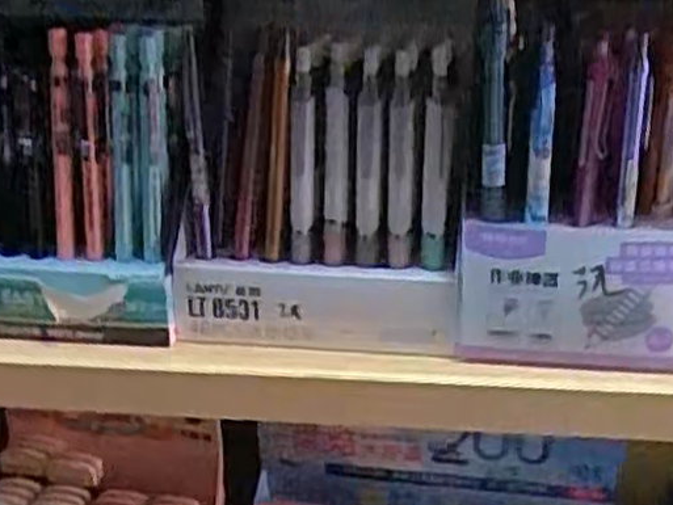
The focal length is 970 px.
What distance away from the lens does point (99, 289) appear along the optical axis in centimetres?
47.2

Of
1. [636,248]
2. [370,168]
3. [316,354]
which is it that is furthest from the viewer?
[370,168]

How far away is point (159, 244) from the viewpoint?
48.3cm

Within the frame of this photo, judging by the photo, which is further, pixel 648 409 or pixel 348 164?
pixel 348 164

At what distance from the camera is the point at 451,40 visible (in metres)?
0.49

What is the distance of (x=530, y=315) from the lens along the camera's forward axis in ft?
1.46

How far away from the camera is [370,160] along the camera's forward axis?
1.768 ft

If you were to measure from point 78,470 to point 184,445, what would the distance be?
0.203 feet

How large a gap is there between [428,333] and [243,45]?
0.16 metres

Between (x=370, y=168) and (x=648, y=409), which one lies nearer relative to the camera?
(x=648, y=409)

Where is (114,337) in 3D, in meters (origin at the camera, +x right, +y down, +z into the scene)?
(-0.110, 0.042, 0.483)

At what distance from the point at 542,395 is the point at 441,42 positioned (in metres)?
0.18

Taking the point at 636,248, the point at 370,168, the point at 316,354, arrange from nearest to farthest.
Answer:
the point at 636,248 → the point at 316,354 → the point at 370,168

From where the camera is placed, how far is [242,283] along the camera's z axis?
1.527 feet

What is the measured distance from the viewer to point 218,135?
518 millimetres

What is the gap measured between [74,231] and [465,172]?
0.21 m

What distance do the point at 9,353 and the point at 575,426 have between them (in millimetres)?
273

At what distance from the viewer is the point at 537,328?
446 millimetres

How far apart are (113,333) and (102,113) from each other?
0.11 m

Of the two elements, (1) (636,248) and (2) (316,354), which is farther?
(2) (316,354)

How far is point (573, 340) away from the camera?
0.45 meters

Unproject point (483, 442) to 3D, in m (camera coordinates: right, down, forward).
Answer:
(0.088, 0.114, 0.573)

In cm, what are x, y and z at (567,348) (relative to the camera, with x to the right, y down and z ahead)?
(10.8, 4.5, 44.7)
